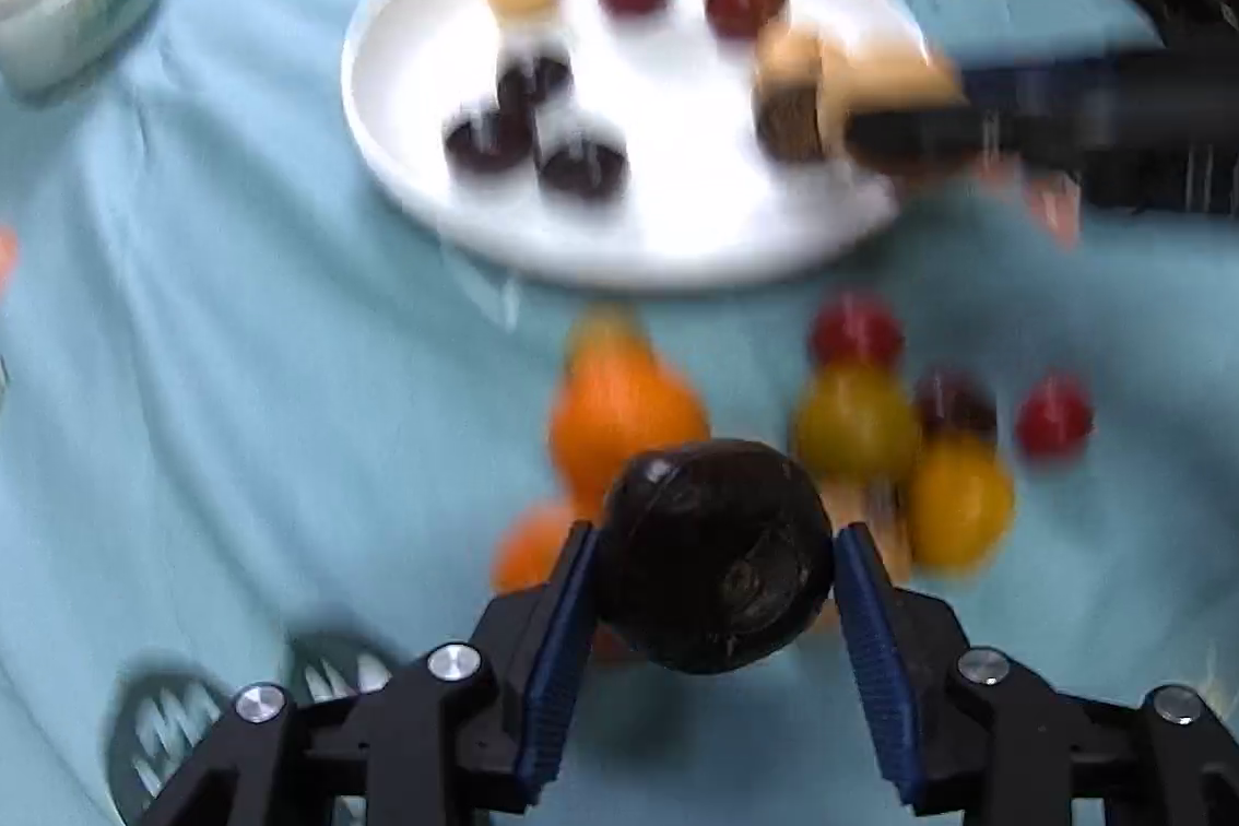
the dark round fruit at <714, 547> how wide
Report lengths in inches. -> approximately 1.5 in
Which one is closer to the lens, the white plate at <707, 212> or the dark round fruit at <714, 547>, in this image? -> the dark round fruit
